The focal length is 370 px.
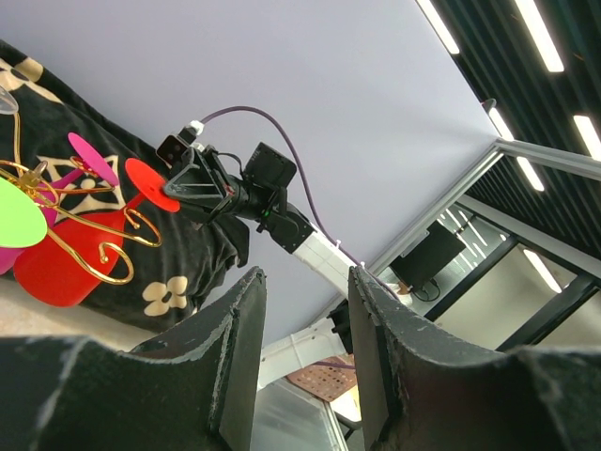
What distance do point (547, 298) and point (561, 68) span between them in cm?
272.3

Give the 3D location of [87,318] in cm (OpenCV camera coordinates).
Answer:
(-41.9, 17.9, 69.9)

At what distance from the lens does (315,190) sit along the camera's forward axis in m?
0.909

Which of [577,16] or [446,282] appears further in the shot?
[446,282]

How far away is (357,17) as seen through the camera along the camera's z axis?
0.770 metres

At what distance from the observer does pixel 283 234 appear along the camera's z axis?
0.572m

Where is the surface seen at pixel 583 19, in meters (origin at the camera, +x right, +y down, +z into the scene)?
(1.455, -1.081, 1.902)

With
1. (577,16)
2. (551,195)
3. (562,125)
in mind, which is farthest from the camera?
(551,195)

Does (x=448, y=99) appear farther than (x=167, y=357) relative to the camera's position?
Yes

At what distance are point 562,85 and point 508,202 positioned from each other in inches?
97.62

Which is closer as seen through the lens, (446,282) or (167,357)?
(167,357)

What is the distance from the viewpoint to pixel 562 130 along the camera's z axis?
2.692m

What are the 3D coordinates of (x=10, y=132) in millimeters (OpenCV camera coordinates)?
(-450, -142, 554)

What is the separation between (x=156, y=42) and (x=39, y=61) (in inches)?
8.26

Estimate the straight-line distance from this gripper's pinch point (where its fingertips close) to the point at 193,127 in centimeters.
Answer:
46.7

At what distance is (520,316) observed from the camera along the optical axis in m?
4.026

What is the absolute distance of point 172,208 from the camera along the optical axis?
0.408 meters

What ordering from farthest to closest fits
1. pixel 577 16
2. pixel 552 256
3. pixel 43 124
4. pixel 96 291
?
1. pixel 552 256
2. pixel 577 16
3. pixel 96 291
4. pixel 43 124

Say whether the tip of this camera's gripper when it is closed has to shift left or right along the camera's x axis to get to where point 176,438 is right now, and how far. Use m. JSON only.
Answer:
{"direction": "left", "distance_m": 0.021}

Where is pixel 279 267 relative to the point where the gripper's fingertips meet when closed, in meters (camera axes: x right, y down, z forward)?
(-0.069, 0.089, 0.822)

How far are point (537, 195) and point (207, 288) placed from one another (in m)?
4.111

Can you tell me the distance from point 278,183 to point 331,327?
288 mm

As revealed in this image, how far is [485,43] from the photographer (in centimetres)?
261.4

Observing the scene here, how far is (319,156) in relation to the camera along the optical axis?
2.875ft

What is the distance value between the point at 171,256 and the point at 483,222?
509.6 cm

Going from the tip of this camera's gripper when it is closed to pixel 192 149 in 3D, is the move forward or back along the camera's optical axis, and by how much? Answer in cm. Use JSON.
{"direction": "forward", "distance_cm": 35.2}

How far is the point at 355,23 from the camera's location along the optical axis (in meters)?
0.773
